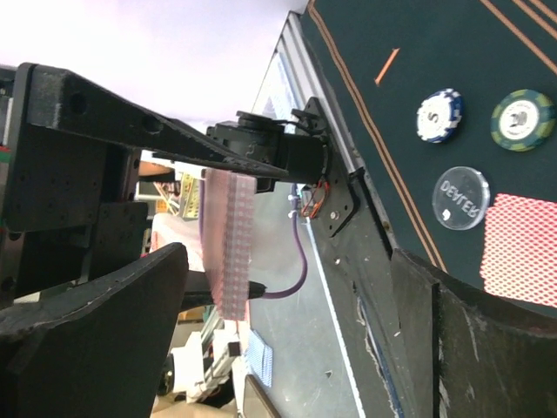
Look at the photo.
Q: 0.4 metres — is the point at (168,218) closer than that to the camera?
(A) Yes
(B) No
A: (B) No
Q: Looking at this photo, would you say the point at (446,122) is nearer to the camera than the point at (256,148)?
(A) No
(B) Yes
A: (B) Yes
Q: how far apart the point at (256,148) and the point at (46,274)
(A) 0.049 metres
(B) 0.153 metres
(C) 0.270 metres
(D) 0.087 metres
A: (C) 0.270 metres
Q: What's the distance from my viewpoint to the point at (345,188)?
(A) 0.435 metres
(B) 0.203 metres
A: (A) 0.435 metres
Q: What is the direct line distance between the point at (446,122) and the point at (130,188)?
(A) 0.236 metres
(B) 0.049 metres
(C) 0.108 metres
A: (A) 0.236 metres
Q: depth of the point at (376,323)
(A) 0.379 metres
(B) 0.674 metres
A: (A) 0.379 metres
Q: Camera-to-point at (130,188) range?
(A) 0.146 metres
(B) 0.098 metres
(C) 0.220 metres
A: (C) 0.220 metres
Q: Is the point at (46,274) more distant from the camera than 0.07 metres?
(A) Yes
(B) No
A: (A) Yes
